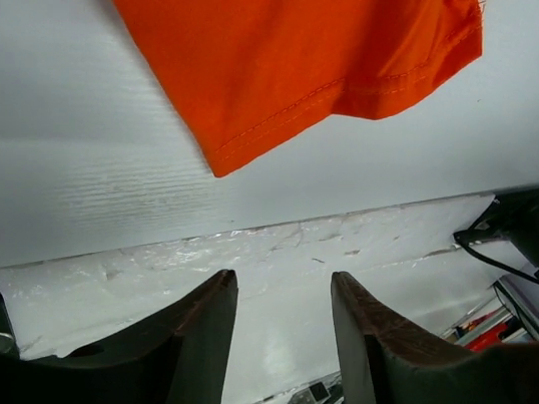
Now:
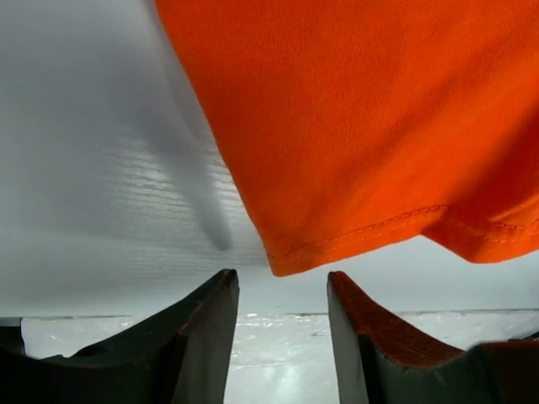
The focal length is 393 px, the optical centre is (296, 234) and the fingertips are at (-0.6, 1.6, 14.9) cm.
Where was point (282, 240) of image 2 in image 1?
[212, 133]
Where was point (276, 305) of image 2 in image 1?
[229, 219]
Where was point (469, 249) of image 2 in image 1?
[370, 108]
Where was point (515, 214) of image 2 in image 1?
[394, 62]
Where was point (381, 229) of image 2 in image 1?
[295, 110]
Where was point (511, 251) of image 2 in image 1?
[403, 100]
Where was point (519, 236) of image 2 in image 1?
[404, 83]
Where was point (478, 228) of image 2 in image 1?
[371, 86]
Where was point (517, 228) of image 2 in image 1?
[400, 76]
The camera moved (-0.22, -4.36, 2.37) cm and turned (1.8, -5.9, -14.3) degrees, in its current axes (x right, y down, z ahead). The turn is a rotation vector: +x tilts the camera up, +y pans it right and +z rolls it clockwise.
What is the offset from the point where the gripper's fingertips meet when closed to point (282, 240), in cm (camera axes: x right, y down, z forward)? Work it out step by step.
Same point in image 1: (212, 133)
Lens distortion: small
With the camera's turn undone = (212, 133) rotated by (-1.8, 5.9, 14.3) degrees = (279, 135)
Disparity in y = 135 - 240 = -105 px
Pixels from centre = 135 - 234 = -99 px
Depth = (focal length * move down - pixels from centre * move ahead) / disparity = (393 * (-4.36) - (-99) * 2.37) / (-105) = (-1713.48 - (-234.63)) / (-105) = -1478.85 / (-105) = 14.1 cm
Right of the camera = (x - centre x) * depth / focal length = (282 - 296) * 14.1 / 393 = -0.5 cm
Down from the camera = (y - centre y) * depth / focal length = (240 - 234) * 14.1 / 393 = 0.2 cm
Offset = (right, down, depth) - fingertips = (-0.5, 0.2, 14.1) - (-0.6, 1.6, 14.9) = (0.1, -1.4, -0.8) cm
Would the fingertips close on that exact spot? maybe
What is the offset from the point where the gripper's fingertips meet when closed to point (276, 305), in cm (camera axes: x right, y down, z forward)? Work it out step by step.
Same point in image 1: (229, 219)
Lens distortion: small
With the camera's turn undone = (229, 219) rotated by (-1.8, 5.9, 14.3) degrees = (274, 220)
Disparity in y = 220 - 305 = -85 px
Pixels from centre = 220 - 234 = -14 px
Depth = (focal length * move down - pixels from centre * move ahead) / disparity = (393 * (-4.36) - (-14) * 2.37) / (-85) = (-1713.48 - (-33.18)) / (-85) = -1680.3 / (-85) = 19.8 cm
Right of the camera = (x - centre x) * depth / focal length = (276 - 296) * 19.8 / 393 = -1.0 cm
Down from the camera = (y - centre y) * depth / focal length = (305 - 234) * 19.8 / 393 = 3.6 cm
Offset = (right, down, depth) - fingertips = (-1.0, 3.6, 19.8) - (-0.6, 1.6, 14.9) = (-0.4, 2.0, 4.9) cm
Would the fingertips close on that exact spot? no
